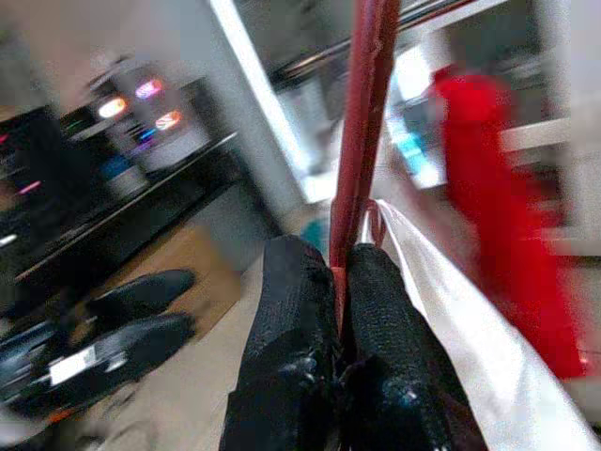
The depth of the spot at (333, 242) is 8.4cm.
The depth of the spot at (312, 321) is 6.2cm.
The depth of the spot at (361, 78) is 6.6cm.
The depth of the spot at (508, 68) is 95.7cm.
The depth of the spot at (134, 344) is 21.0cm.
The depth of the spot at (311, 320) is 6.2cm.
